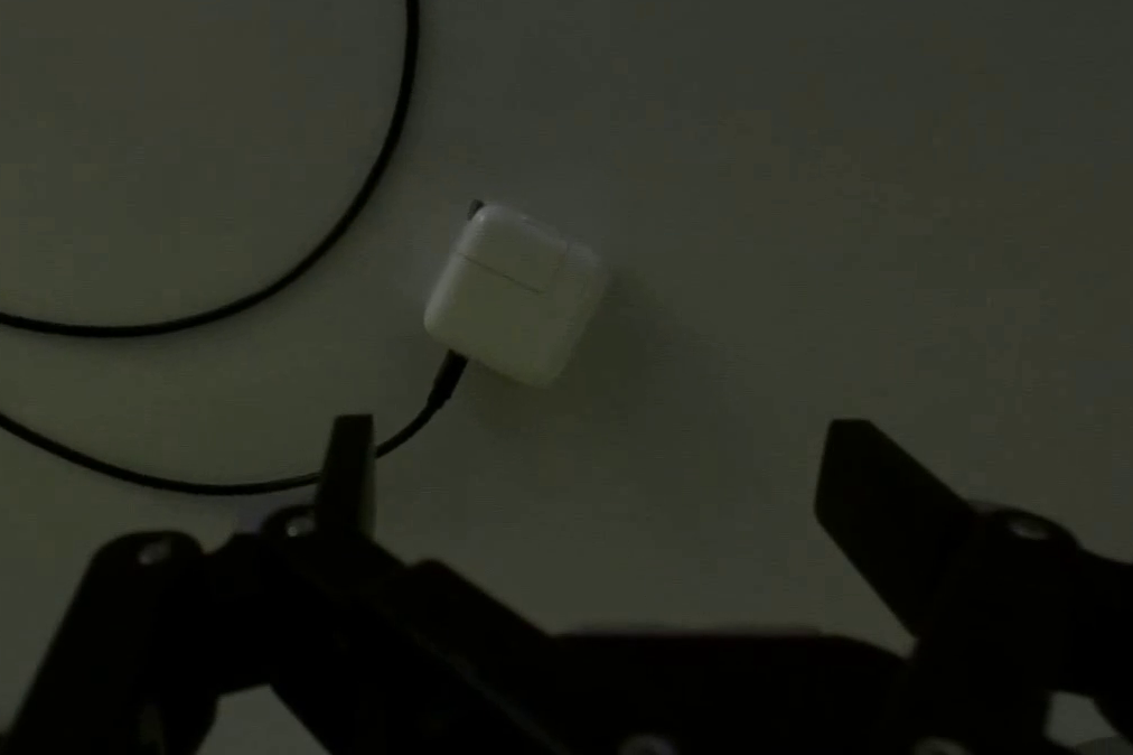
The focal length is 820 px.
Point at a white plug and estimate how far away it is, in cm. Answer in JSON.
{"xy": [516, 294], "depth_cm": 24.2}
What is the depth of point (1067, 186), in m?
0.264
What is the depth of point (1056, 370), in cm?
27.8
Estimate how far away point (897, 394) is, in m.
0.280
